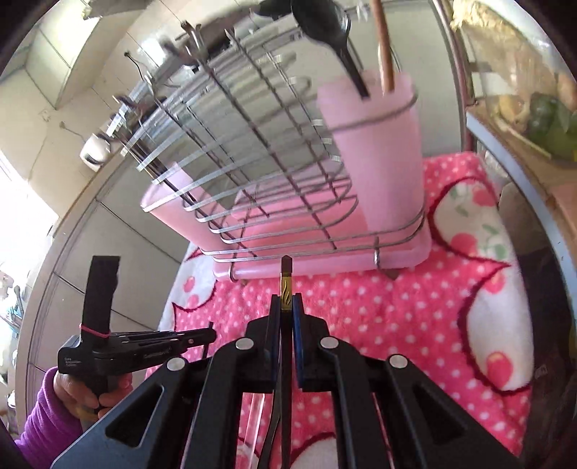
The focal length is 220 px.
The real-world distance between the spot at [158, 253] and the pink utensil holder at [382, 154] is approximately 0.993 m.
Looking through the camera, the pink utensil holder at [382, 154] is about 0.109 m away.
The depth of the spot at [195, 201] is 0.198 m.
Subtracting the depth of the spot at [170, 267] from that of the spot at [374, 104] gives -0.836 m.
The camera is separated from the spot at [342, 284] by 0.209 m.
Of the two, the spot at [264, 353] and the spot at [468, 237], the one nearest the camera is the spot at [264, 353].
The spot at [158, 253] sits 0.876 m from the camera.
